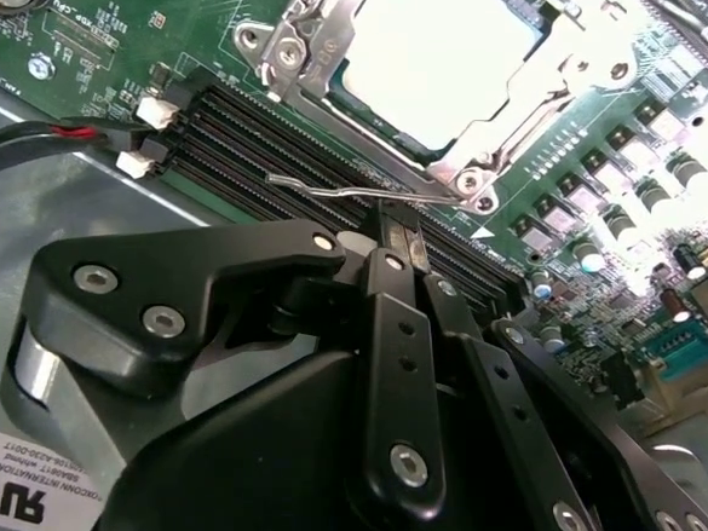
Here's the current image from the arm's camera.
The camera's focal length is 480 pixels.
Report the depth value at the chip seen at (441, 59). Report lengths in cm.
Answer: 13.4 cm
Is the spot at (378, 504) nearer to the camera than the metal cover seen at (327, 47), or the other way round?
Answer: the spot at (378, 504)
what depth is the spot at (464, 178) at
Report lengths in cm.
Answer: 15.7 cm
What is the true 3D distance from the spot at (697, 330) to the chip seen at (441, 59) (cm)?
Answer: 15.1 cm
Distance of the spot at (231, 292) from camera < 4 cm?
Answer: no
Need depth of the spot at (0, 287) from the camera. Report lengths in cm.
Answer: 11.5 cm
